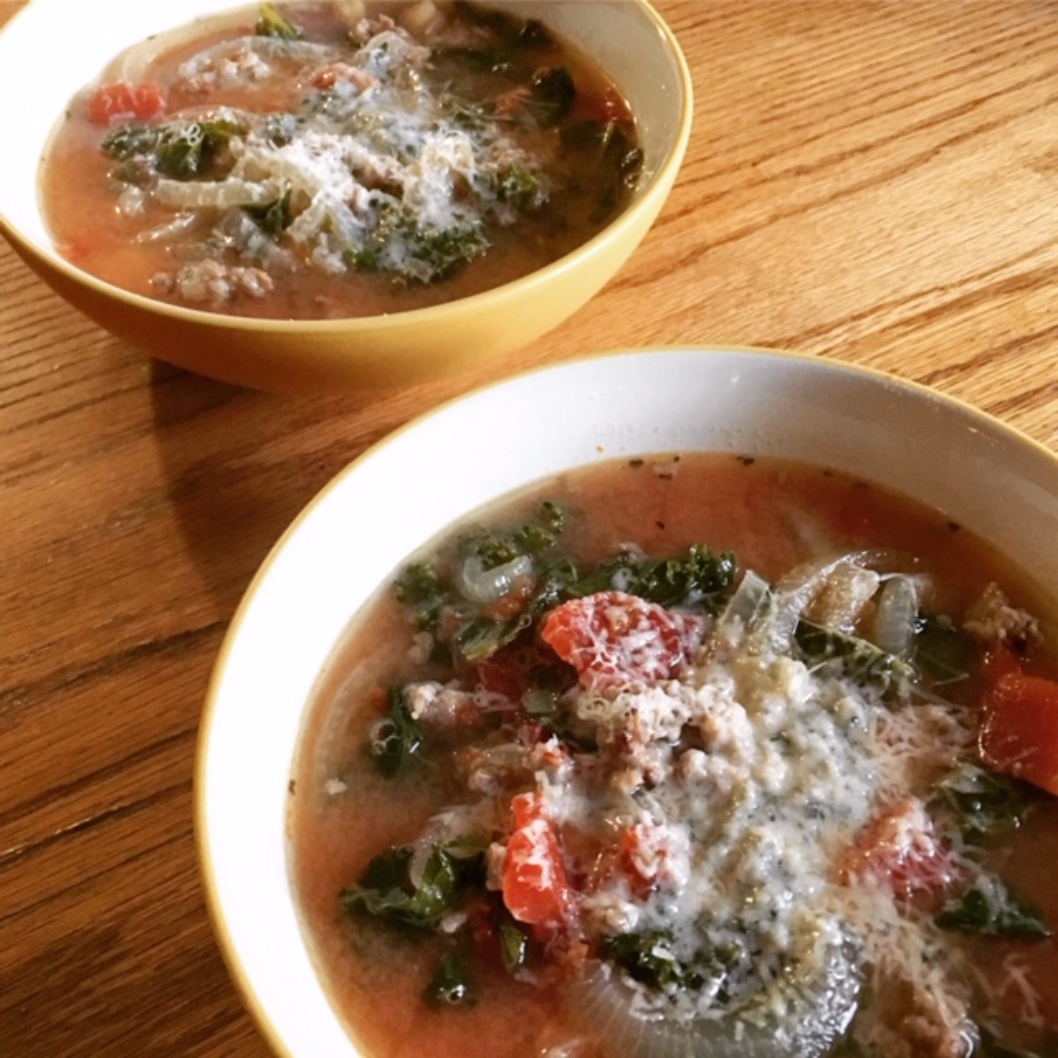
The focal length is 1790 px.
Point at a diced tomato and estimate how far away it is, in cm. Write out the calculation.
Position in the image: (620, 638)
Endpoints: (541, 633), (696, 643)
Size in pixels = √((696 - 541)² + (643 - 633)²) = 155 px
Actual size ≈ 2.7 cm
Distance from the camera = focal length × actual size / size in pixels = 1790 × 2.7 / 155 = 31.2 cm
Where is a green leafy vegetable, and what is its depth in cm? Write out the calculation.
Position in the image: (667, 577)
Endpoints: (572, 587), (733, 577)
Size in pixels = √((733 - 572)² + (587 - 577)²) = 161 px
Actual size ≈ 2.9 cm
Distance from the camera = focal length × actual size / size in pixels = 1790 × 2.9 / 161 = 32.2 cm
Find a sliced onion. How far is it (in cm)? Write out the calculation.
Position in the image: (804, 595)
Endpoints: (751, 645), (873, 549)
Size in pixels = √((873 - 751)² + (645 - 549)²) = 155 px
Actual size ≈ 2.8 cm
Distance from the camera = focal length × actual size / size in pixels = 1790 × 2.8 / 155 = 32.3 cm
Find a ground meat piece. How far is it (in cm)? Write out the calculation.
Position in the image: (214, 283)
Endpoints: (151, 283), (271, 281)
Size in pixels = √((271 - 151)² + (283 - 281)²) = 120 px
Actual size ≈ 2.5 cm
Distance from the camera = focal length × actual size / size in pixels = 1790 × 2.5 / 120 = 37.3 cm
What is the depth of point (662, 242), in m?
0.42
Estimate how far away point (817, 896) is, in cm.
28.6
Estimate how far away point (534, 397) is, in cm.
33.2
